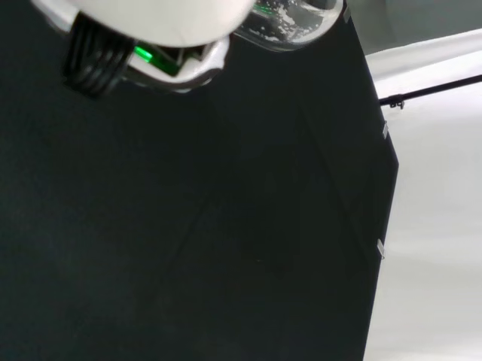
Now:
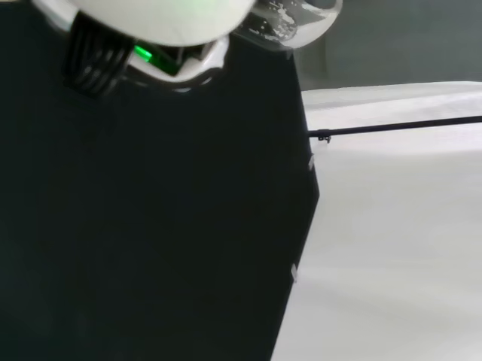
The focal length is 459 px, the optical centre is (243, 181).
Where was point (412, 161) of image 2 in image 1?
out of view
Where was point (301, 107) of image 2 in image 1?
[368, 74]
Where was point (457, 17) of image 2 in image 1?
out of view
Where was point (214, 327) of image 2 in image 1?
[301, 309]
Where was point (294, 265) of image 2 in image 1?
[380, 241]
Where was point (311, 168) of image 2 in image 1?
[386, 136]
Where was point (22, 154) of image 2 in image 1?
[86, 146]
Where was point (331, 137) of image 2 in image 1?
[404, 102]
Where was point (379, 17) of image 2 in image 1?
out of view
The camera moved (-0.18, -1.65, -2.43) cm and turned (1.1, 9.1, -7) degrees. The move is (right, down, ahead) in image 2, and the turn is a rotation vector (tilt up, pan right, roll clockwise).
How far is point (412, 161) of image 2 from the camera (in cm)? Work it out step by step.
Same point in image 1: out of view, so can't triangulate
Estimated depth ≈ 112.3 cm
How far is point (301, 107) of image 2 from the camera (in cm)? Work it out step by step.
Same point in image 1: (368, 74)
Lens distortion: small
With the camera's turn undone = (368, 74) rotated by (-1.1, -9.1, 7) degrees = (303, 98)
Parallax in y = 98 - 107 = -9 px, too small to triangulate
Estimated depth ≈ 99.3 cm
